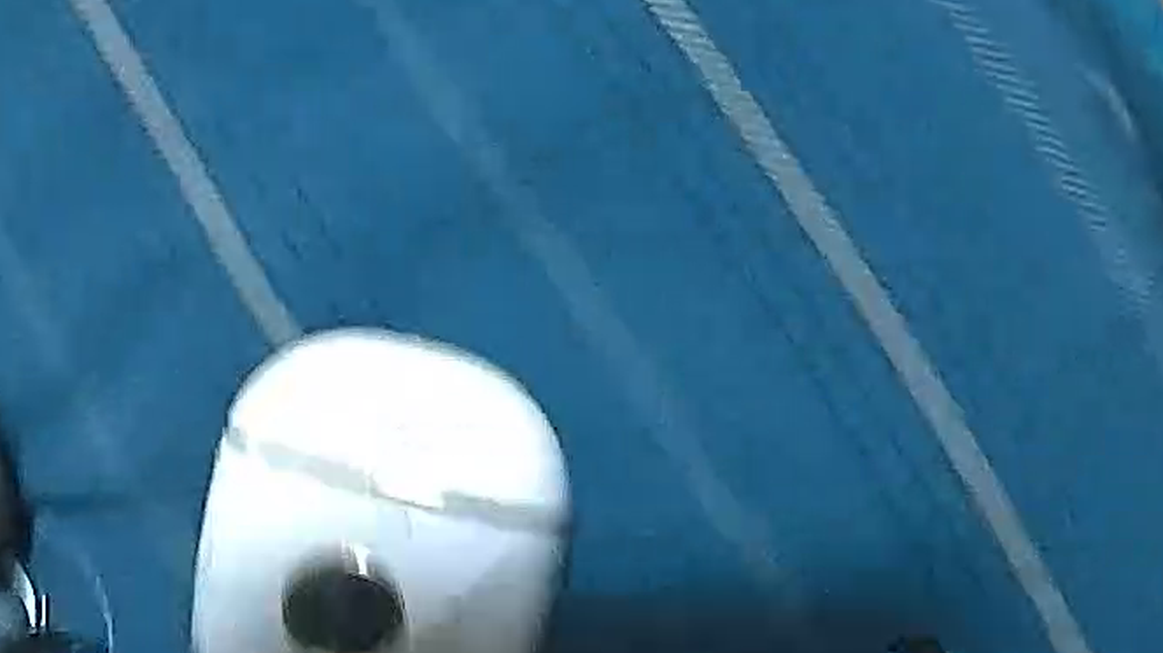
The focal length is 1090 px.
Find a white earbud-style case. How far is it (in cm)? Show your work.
Position in the image: (379, 548)
Endpoints: (203, 513), (554, 589)
Size in the image = √((554 - 203)² + (589 - 513)²) = 359 px
Real size ≈ 4.6 cm
Depth = focal length · real size / size in the image = 1090 · 4.6 / 359 = 14.0 cm
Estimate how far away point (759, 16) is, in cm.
14.7
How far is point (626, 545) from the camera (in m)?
0.150
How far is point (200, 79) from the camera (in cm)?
15.6
